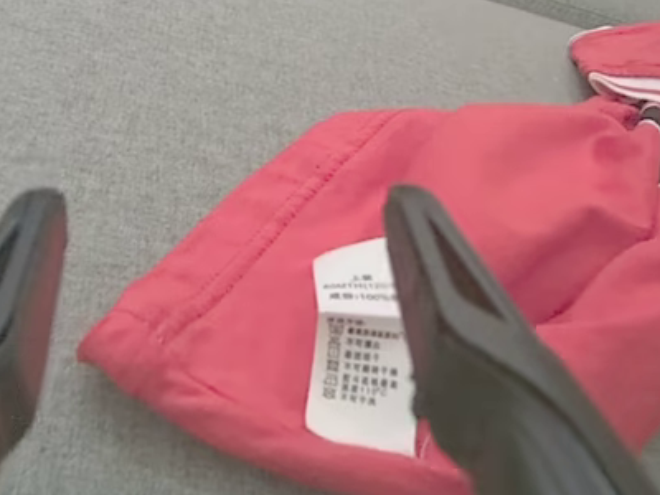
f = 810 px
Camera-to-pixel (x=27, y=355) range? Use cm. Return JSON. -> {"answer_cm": 8.3}
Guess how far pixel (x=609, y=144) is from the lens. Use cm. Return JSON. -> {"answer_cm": 29.4}
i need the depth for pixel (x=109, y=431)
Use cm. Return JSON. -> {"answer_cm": 18.2}
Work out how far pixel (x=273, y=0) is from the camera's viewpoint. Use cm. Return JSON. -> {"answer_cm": 35.6}
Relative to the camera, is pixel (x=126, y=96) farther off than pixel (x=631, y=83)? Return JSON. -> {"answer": false}
